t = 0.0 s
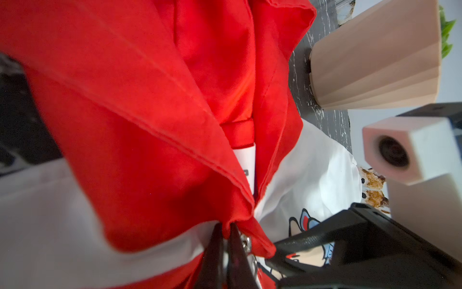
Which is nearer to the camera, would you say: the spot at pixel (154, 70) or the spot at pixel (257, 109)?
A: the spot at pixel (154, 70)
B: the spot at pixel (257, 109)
A
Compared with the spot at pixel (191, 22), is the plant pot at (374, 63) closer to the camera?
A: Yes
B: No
B
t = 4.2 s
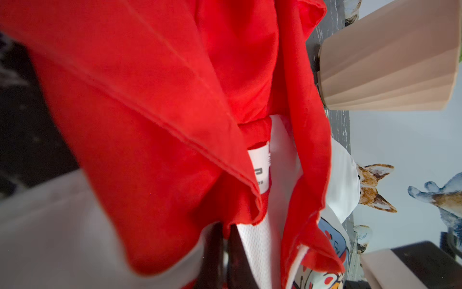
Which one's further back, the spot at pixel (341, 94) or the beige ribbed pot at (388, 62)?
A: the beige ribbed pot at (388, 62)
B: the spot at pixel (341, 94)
B
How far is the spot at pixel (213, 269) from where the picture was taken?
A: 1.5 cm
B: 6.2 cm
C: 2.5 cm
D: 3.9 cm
B
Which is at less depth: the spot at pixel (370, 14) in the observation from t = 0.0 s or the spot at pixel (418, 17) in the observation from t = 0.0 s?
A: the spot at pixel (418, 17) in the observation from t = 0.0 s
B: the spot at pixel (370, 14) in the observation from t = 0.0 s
A
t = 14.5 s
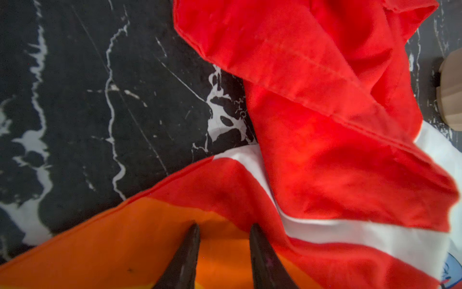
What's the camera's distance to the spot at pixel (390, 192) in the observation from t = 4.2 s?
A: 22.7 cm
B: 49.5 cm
B
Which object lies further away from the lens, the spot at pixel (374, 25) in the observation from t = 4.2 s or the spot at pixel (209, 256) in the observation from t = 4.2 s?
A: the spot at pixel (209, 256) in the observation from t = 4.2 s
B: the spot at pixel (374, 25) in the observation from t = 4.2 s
B
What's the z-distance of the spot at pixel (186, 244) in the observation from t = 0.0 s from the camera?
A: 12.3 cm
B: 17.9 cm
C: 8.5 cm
C
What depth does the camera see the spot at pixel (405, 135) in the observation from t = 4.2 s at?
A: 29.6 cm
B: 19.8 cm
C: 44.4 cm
C
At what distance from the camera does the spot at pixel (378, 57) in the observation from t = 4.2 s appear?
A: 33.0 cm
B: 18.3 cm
B
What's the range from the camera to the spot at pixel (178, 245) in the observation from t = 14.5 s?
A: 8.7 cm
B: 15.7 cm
A
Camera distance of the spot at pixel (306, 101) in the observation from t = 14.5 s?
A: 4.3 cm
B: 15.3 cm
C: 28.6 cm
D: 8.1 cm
D
